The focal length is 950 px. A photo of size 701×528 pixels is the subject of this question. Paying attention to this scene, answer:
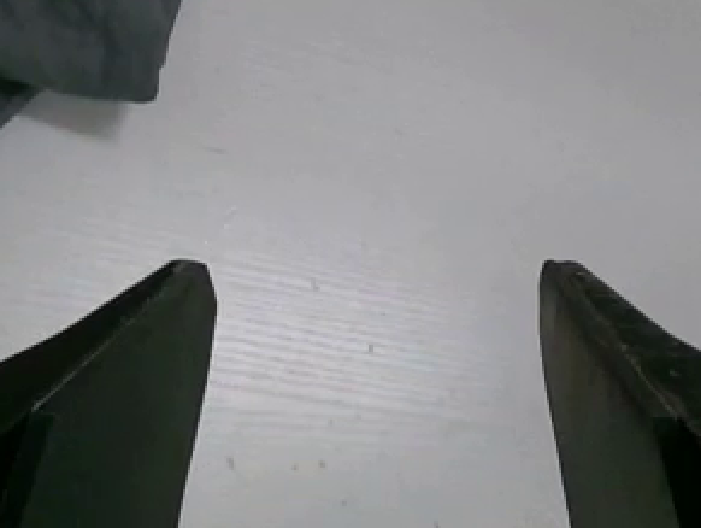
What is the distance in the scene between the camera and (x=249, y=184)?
457 millimetres

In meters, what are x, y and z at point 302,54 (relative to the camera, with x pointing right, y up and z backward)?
(-0.025, 0.111, -0.491)

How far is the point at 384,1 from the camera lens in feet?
1.730

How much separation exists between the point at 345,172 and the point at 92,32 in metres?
0.141

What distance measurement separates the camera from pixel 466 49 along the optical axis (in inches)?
21.44

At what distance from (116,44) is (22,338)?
13.2cm

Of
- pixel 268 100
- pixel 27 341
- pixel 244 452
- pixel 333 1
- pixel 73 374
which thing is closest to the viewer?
pixel 73 374

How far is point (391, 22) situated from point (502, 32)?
8.0cm

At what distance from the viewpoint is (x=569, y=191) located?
54.8 centimetres

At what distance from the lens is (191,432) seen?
140mm

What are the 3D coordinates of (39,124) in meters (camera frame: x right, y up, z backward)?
(-0.137, 0.062, -0.420)

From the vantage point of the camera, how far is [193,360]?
0.470ft

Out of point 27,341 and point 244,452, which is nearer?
point 27,341

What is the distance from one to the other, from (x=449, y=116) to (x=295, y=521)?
0.231 metres

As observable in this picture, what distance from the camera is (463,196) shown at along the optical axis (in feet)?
1.675

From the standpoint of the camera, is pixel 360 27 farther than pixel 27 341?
Yes

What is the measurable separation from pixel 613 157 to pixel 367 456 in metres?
0.254

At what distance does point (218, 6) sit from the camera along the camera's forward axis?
478mm

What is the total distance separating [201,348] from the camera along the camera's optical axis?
0.148 metres

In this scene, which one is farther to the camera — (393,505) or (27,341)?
(393,505)

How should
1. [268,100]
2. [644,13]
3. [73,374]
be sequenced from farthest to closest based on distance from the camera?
[644,13] → [268,100] → [73,374]

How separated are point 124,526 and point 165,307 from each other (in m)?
0.028

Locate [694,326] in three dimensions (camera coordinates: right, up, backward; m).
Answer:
(0.208, -0.038, -0.563)
